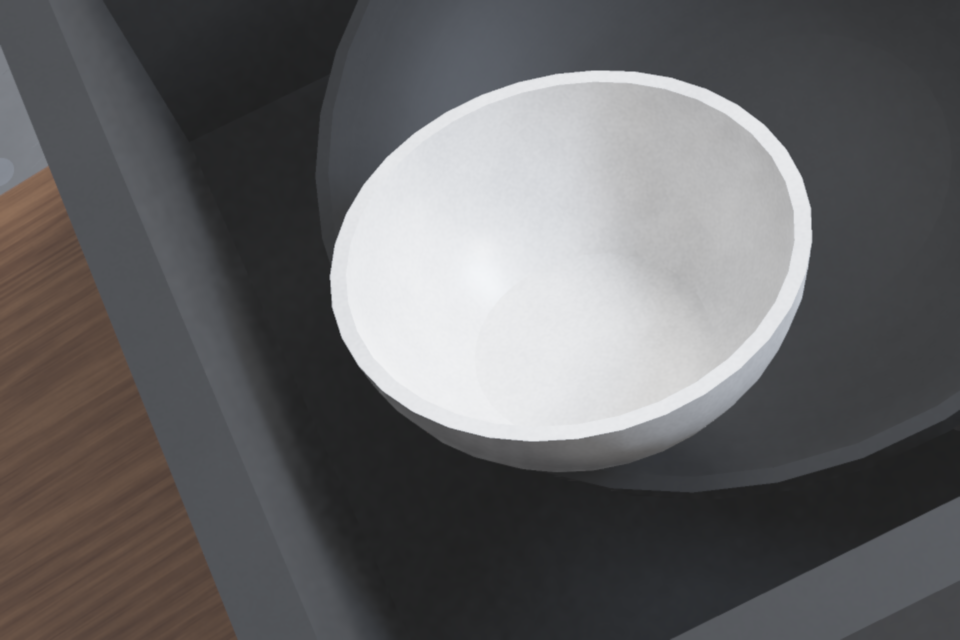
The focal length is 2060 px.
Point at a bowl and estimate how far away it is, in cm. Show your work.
Location: (574, 268)
Opposite edges: (341, 230), (797, 306)
Span in the image = √((797 - 341)² + (306 - 230)²) = 462 px
Real span ≈ 8.9 cm
Depth = focal length × real span / span in the image = 2060 × 8.9 / 462 = 39.7 cm
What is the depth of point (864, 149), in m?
0.443
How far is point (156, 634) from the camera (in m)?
0.501
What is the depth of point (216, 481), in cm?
32.6
